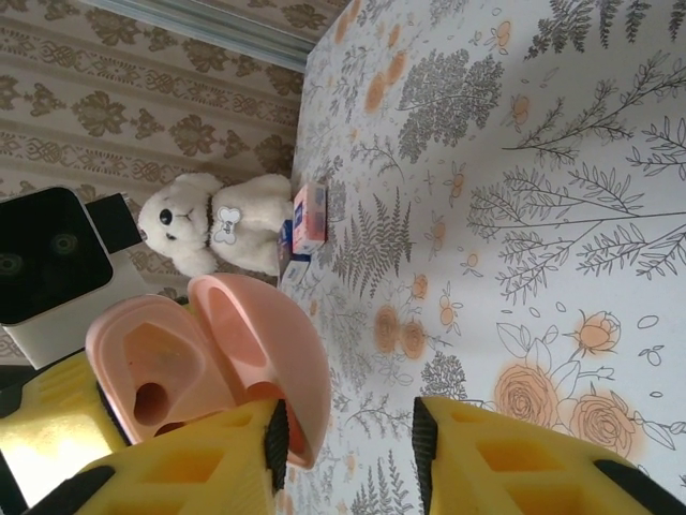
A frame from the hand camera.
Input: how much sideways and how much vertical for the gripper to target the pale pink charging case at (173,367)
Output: 40 mm left, 10 mm up
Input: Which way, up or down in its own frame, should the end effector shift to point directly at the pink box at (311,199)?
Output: down
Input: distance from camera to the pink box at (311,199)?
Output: 500 mm
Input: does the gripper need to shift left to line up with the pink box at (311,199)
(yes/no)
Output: yes
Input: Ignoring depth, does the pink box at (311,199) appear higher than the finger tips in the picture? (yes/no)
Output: yes
